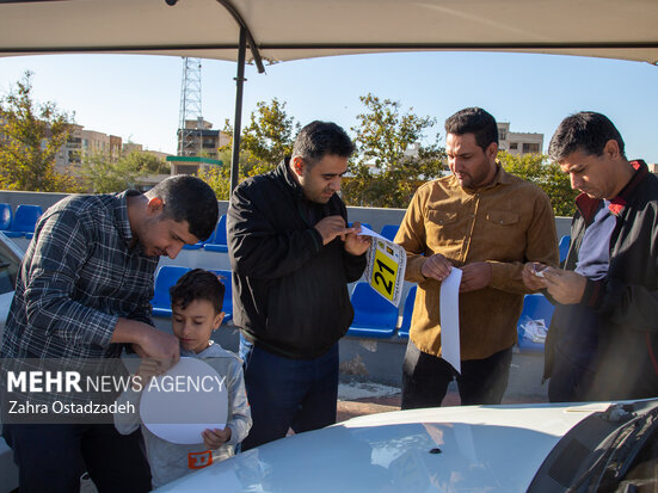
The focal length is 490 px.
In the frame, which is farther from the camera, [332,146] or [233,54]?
[233,54]

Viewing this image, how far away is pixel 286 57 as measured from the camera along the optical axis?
15.4 feet

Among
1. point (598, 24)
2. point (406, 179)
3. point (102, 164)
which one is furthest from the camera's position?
point (102, 164)

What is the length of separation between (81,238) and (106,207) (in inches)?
6.4

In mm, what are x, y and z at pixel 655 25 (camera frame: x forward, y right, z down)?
(3616, 2419, -1639)

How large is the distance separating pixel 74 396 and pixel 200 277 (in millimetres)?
651

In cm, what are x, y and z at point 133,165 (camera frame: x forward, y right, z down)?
(3734, -1470, -610)

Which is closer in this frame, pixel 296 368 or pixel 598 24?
pixel 296 368

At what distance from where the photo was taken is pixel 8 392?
5.95 feet

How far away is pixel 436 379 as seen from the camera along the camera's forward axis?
103 inches

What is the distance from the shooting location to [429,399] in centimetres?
265

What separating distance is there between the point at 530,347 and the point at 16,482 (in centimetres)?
388

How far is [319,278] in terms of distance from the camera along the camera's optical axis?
2290 millimetres

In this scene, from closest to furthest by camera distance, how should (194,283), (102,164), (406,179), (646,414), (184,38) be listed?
(646,414) < (194,283) < (184,38) < (406,179) < (102,164)

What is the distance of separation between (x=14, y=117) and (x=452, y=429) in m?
23.2

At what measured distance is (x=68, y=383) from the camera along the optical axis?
1.82 m

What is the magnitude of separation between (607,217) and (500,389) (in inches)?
40.7

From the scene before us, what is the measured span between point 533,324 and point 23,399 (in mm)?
4238

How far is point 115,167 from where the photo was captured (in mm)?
34845

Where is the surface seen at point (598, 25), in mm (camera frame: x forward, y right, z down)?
(3686, 2037, -1667)

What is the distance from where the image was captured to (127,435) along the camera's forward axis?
81.2 inches

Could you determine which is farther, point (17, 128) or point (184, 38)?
point (17, 128)

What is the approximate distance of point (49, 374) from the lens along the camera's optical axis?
1792mm
